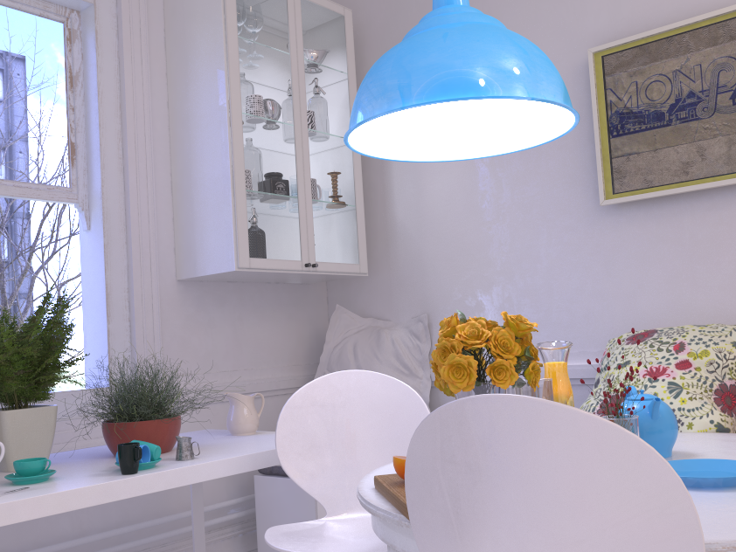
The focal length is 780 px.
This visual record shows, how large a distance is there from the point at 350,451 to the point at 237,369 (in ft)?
4.79

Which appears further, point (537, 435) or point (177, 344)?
point (177, 344)

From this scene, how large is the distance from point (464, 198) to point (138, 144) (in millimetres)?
1433

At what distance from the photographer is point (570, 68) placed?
3207 mm

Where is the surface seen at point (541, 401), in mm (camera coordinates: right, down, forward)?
(216, 156, 961)

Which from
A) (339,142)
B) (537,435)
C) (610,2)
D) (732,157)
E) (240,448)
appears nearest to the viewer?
(537,435)

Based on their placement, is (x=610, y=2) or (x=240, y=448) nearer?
(x=240, y=448)

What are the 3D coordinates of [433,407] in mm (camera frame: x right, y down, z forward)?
(307, 613, 3595)

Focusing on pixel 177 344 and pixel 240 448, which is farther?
pixel 177 344

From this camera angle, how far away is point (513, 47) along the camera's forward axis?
170cm

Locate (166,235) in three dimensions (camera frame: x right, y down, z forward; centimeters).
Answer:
(-86, -17, 332)

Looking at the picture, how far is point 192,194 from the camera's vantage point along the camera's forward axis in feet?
10.7

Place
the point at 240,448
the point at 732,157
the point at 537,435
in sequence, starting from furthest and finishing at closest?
1. the point at 732,157
2. the point at 240,448
3. the point at 537,435

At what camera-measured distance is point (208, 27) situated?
10.6ft

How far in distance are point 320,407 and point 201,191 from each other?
54.6 inches

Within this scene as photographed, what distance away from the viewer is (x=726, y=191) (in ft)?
9.18

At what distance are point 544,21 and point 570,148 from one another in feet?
1.85

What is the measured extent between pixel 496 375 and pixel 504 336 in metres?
0.09

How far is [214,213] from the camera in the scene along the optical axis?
3173 mm

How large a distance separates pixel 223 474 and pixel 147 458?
8.4 inches

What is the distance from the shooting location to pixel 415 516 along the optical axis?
116cm

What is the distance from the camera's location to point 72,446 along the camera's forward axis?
288cm

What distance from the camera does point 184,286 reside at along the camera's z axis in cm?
336
